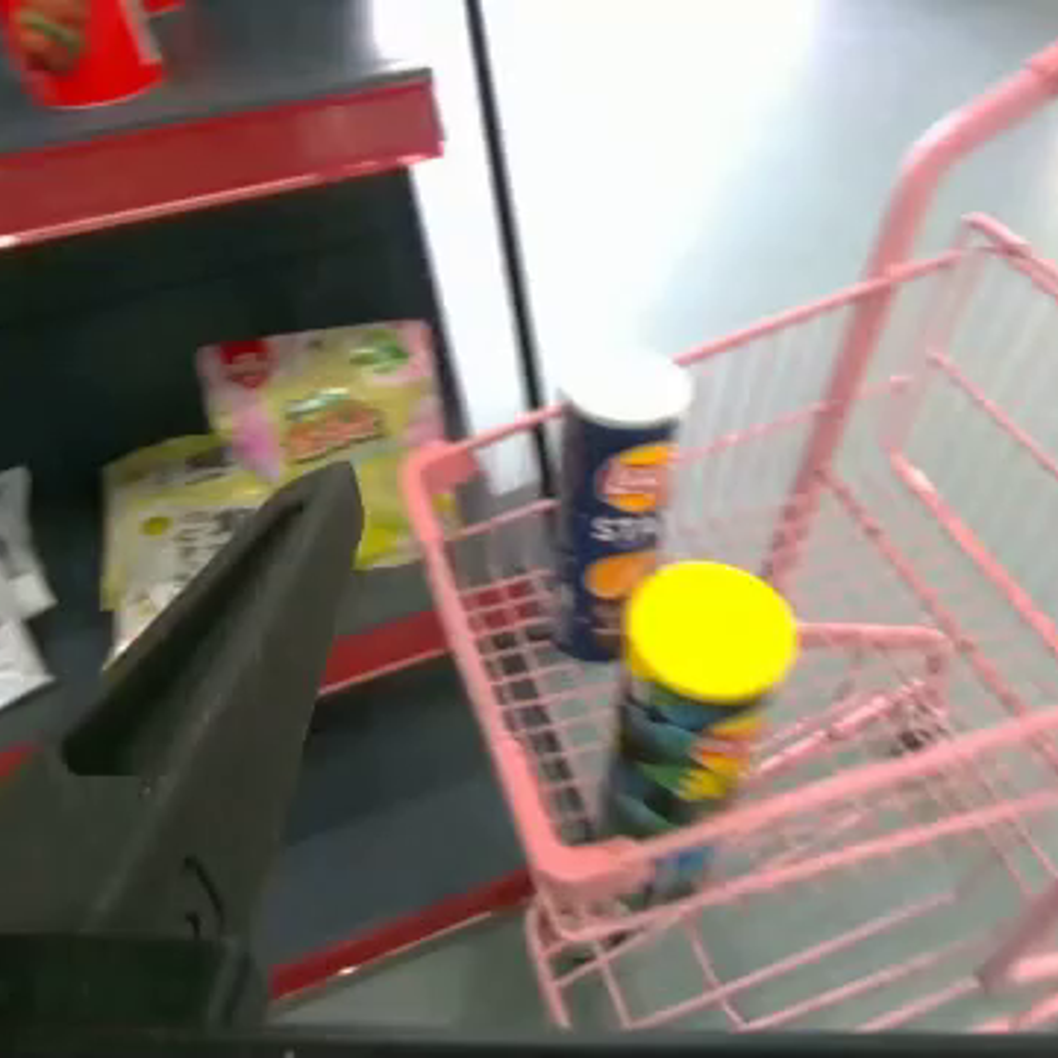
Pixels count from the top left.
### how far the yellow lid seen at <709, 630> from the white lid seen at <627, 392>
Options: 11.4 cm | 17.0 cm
17.0 cm

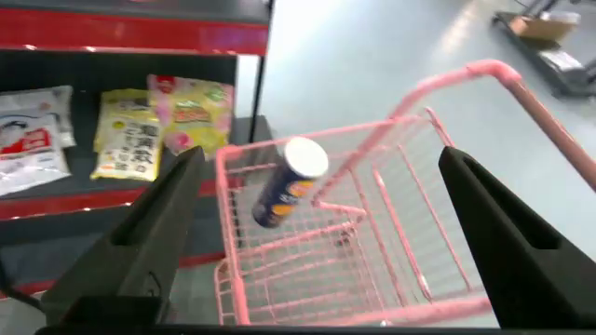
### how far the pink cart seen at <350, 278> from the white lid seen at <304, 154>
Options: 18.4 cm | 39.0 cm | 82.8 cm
82.8 cm

